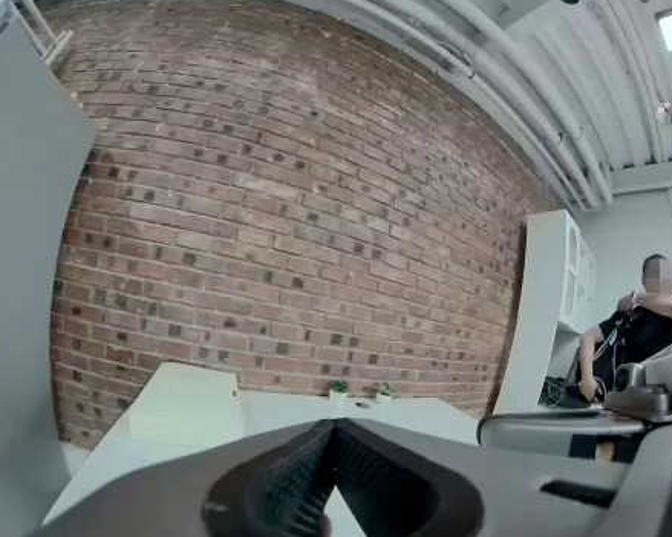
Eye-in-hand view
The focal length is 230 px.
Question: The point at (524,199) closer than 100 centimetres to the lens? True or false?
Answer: false

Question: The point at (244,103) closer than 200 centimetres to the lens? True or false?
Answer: true

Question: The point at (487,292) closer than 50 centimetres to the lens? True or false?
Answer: false

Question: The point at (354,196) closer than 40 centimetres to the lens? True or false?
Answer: false

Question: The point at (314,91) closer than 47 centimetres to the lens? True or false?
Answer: false

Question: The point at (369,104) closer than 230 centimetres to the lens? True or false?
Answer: true

